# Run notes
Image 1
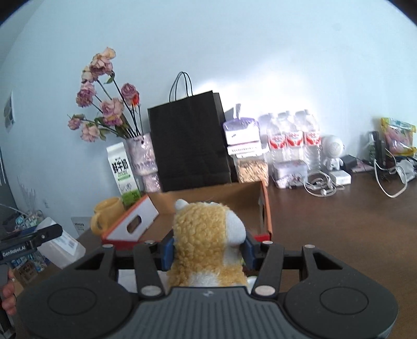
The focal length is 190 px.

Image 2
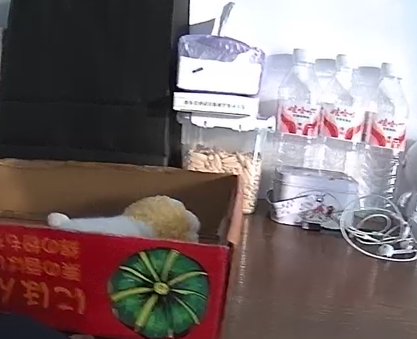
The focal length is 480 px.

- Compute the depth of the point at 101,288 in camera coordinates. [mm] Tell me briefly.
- Roughly 273 millimetres.
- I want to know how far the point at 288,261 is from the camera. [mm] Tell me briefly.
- Around 459 millimetres.
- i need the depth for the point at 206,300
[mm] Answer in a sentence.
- I'd estimate 269 millimetres.
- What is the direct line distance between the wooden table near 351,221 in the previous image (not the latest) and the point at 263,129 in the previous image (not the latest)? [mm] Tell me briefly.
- Best guess: 426 millimetres.
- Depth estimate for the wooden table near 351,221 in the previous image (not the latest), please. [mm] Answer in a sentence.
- I'd say 329 millimetres.
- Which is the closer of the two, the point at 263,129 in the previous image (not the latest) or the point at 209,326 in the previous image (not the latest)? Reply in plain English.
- The point at 209,326 in the previous image (not the latest), by the look of it.
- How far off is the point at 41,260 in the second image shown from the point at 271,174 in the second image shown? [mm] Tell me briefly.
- approx 421 millimetres
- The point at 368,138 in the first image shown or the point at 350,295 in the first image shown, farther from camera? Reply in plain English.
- The point at 368,138 in the first image shown, by depth.
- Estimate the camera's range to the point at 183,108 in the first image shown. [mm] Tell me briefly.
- Close to 591 millimetres.
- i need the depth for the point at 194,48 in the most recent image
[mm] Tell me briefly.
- Around 577 millimetres.
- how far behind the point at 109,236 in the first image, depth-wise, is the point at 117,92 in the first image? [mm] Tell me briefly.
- About 351 millimetres further away.
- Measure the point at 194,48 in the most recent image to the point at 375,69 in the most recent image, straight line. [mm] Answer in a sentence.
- My estimate is 272 millimetres.
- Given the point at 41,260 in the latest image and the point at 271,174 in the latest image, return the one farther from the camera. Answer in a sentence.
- The point at 271,174 in the latest image is deeper.
